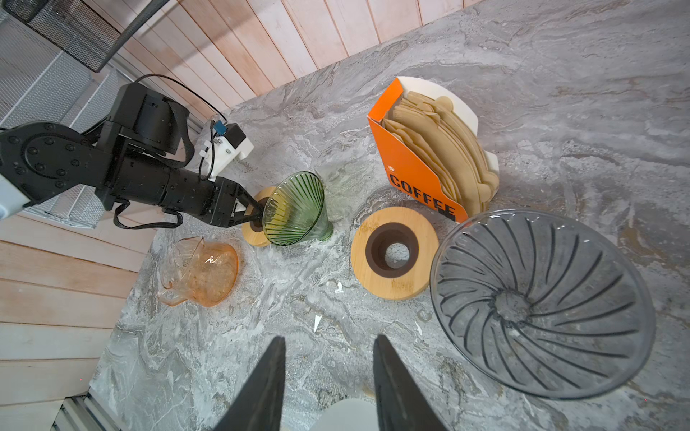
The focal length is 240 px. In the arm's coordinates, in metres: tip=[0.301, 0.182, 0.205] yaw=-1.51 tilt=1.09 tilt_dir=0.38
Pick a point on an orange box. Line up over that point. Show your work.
Orange box: pixel (407, 164)
Where the gripper would land: (427, 355)
Offset right in the image ~ 0.029 m (measured parallel to the ground, though from here the point appears left of the landing spot)
Offset up in the image ~ 0.159 m
Image right, in the arm's axes = (cos(yaw), sin(yaw)) = (cos(-1.51), sin(-1.51)) = (0.061, -0.998)
Image up, in the arm's axes = (-sin(yaw), cos(yaw)) = (0.998, 0.061)
Move = offset right * image right + offset up * image up = 0.029 * (0.061, -0.998) + 0.159 * (0.998, 0.061) = (0.160, -0.019) m
Goal = tip + move = (0.301, 0.182) + (0.160, -0.019) = (0.461, 0.163) m
Distance to move = sqrt(0.160**2 + (-0.019)**2) = 0.161 m
Lined up to begin with (within 0.02 m)? 0.161 >= 0.02, so no
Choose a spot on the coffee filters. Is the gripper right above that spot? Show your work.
Coffee filters: pixel (440, 149)
Where the gripper would land: (427, 355)
Offset right in the image ~ 0.062 m
Offset up in the image ~ 0.163 m
Image right, in the arm's axes = (cos(yaw), sin(yaw)) = (cos(-1.51), sin(-1.51)) = (0.061, -0.998)
Image up, in the arm's axes = (-sin(yaw), cos(yaw)) = (0.998, 0.061)
Move = offset right * image right + offset up * image up = 0.062 * (0.061, -0.998) + 0.163 * (0.998, 0.061) = (0.166, -0.052) m
Goal = tip + move = (0.301, 0.182) + (0.166, -0.052) = (0.467, 0.130) m
Distance to move = sqrt(0.166**2 + (-0.052)**2) = 0.174 m
Lined up (within 0.02 m)? 0.174 >= 0.02, so no
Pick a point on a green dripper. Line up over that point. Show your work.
Green dripper: pixel (295, 213)
Where the gripper would land: (427, 355)
Offset right in the image ~ -0.134 m
Offset up in the image ~ 0.165 m
Image right, in the arm's axes = (cos(yaw), sin(yaw)) = (cos(-1.51), sin(-1.51)) = (0.061, -0.998)
Image up, in the arm's axes = (-sin(yaw), cos(yaw)) = (0.998, 0.061)
Move = offset right * image right + offset up * image up = -0.134 * (0.061, -0.998) + 0.165 * (0.998, 0.061) = (0.156, 0.144) m
Goal = tip + move = (0.301, 0.182) + (0.156, 0.144) = (0.457, 0.326) m
Distance to move = sqrt(0.156**2 + 0.144**2) = 0.212 m
Lined up to begin with (within 0.02 m)? 0.212 >= 0.02, so no
